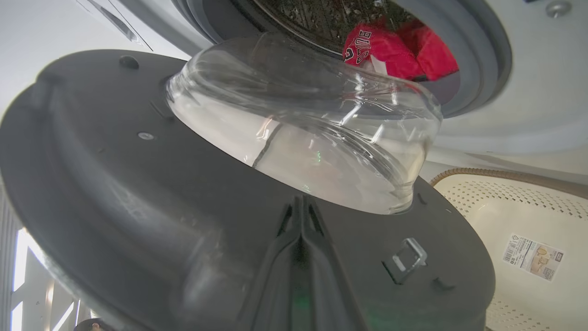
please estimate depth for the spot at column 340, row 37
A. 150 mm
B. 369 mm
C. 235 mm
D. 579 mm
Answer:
B.
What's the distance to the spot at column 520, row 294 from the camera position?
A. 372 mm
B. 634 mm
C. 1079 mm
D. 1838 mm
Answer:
A.
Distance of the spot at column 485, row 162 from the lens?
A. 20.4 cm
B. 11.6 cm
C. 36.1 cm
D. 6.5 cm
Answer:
C.
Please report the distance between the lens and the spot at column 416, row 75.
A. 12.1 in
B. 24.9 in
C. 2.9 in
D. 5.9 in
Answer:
A.
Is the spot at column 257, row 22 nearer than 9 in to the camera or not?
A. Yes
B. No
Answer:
B.
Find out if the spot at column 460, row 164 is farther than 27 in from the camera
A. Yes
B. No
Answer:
B.
